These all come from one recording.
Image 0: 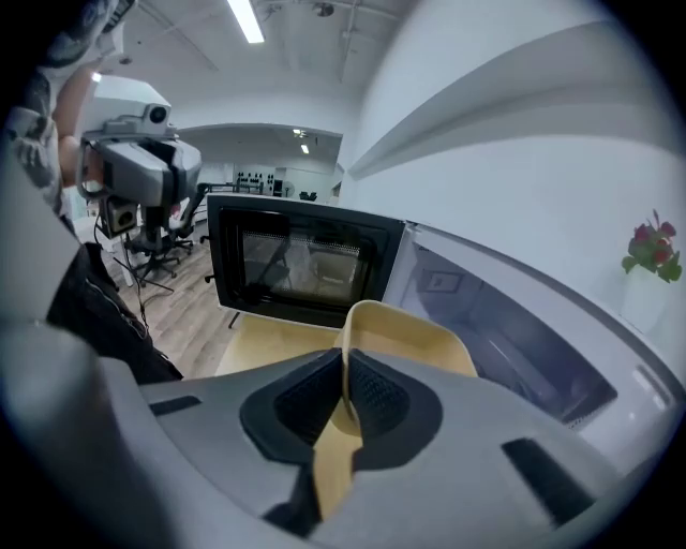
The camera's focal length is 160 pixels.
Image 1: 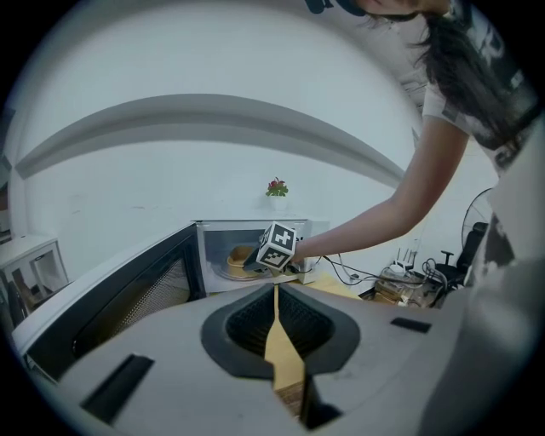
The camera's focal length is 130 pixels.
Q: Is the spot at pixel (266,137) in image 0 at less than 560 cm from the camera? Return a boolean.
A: true
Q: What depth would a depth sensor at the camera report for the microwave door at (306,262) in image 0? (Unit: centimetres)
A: roughly 29.5 cm
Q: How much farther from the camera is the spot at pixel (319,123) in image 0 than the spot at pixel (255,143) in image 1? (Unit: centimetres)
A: 157.8 cm
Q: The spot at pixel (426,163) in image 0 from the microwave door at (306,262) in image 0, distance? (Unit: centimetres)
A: roughly 85.8 cm
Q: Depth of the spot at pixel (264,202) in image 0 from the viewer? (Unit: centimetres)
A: roughly 23.5 cm
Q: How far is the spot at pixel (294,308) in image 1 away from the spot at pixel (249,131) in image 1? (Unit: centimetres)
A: roughly 76.4 cm
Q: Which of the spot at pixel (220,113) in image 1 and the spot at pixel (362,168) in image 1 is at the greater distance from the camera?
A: the spot at pixel (362,168) in image 1
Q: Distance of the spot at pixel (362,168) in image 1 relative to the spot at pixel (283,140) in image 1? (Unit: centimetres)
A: roughly 72.4 cm
